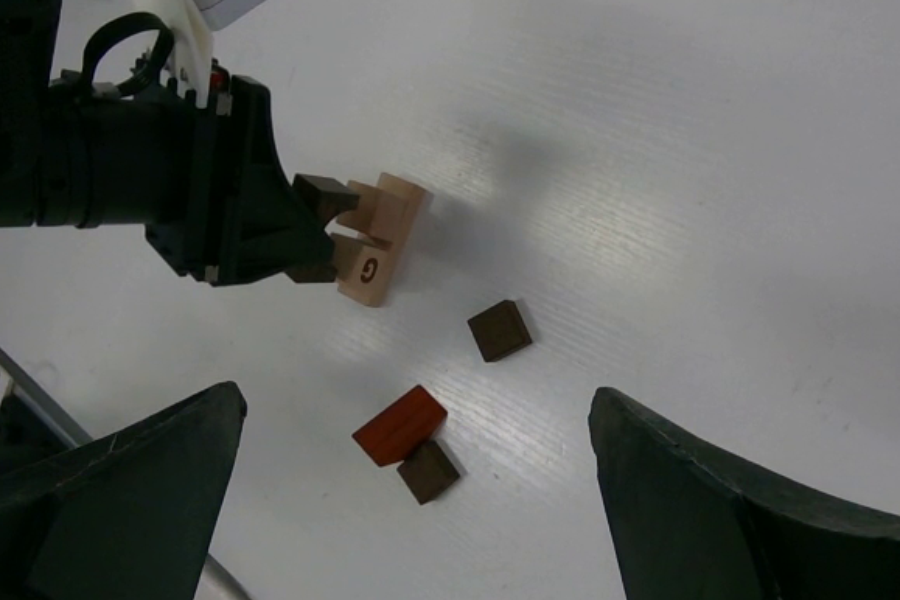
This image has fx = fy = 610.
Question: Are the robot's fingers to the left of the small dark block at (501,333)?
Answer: yes

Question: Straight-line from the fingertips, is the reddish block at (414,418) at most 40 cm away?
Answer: yes

